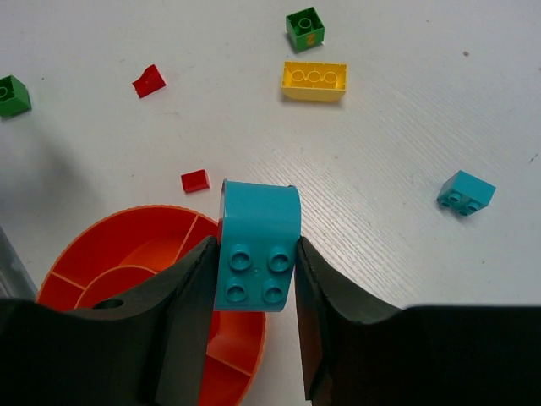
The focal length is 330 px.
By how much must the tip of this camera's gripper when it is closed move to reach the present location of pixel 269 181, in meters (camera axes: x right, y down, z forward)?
(0.005, -0.042, 0.172)

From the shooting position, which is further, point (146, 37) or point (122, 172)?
point (146, 37)

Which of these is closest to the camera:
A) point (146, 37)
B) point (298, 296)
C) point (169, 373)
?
point (169, 373)

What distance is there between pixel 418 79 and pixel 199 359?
1.131ft

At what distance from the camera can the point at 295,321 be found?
283 mm

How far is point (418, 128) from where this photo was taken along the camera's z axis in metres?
0.33

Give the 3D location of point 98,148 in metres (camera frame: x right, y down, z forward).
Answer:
(-0.181, -0.063, 0.346)

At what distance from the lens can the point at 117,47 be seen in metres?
0.38

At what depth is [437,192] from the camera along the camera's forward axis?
0.30 metres

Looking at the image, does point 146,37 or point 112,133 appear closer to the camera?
point 112,133

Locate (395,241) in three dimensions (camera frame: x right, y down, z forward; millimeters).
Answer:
(111, 30, 296)

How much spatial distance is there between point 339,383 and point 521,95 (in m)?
0.38

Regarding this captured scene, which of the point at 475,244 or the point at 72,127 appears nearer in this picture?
the point at 475,244

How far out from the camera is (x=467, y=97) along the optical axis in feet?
1.08

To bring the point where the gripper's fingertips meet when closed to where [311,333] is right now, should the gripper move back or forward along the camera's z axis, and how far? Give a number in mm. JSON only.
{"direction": "back", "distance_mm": 64}

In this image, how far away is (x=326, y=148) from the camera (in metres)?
0.33

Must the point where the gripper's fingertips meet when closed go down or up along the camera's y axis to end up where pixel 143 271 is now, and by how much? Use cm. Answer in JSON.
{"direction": "down", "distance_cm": 2.0}

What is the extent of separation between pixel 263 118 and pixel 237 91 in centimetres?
4.4

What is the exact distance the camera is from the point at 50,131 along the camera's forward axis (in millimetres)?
356

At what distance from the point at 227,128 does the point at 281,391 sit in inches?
9.73

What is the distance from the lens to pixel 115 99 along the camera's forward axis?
1.184 ft

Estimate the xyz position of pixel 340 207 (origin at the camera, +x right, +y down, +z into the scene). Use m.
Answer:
(0.064, 0.000, 0.308)

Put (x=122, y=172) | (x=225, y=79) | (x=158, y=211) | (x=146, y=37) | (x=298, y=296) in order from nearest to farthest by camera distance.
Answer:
(x=298, y=296) → (x=158, y=211) → (x=122, y=172) → (x=225, y=79) → (x=146, y=37)

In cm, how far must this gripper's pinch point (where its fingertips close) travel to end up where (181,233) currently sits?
11.8

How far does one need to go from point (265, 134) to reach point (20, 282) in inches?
10.87

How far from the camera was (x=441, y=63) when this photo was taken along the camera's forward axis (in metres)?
0.34

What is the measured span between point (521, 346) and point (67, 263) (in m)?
0.25
